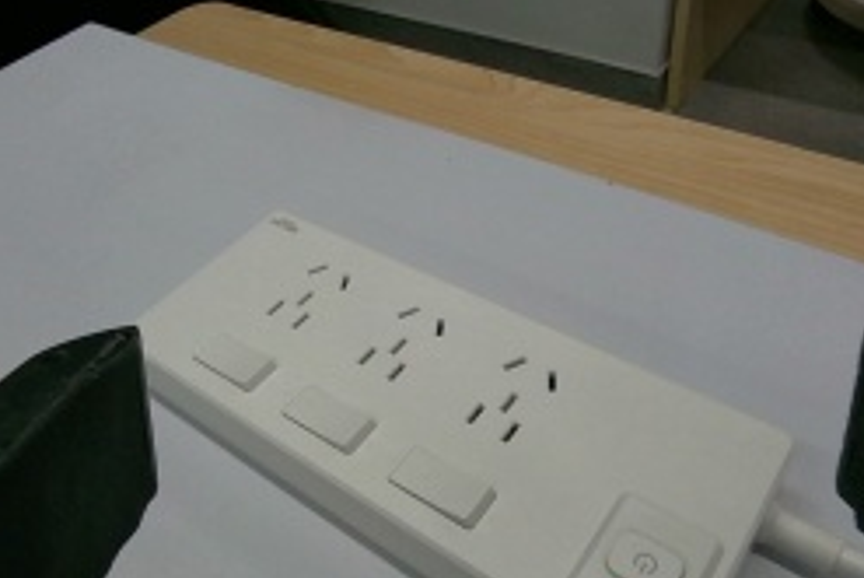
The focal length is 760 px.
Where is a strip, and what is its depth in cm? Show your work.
Position in the image: (459, 446)
Endpoints: (386, 556), (508, 312)
Size in pixels = sqrt((508 - 386)^2 + (556 - 312)^2) = 273 px
Actual size ≈ 8.9 cm
Distance from the camera = focal length * actual size / size in pixels = 760 * 8.9 / 273 = 24.8 cm
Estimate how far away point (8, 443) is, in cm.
6.6
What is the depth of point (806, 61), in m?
1.56
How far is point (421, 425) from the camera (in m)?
0.23
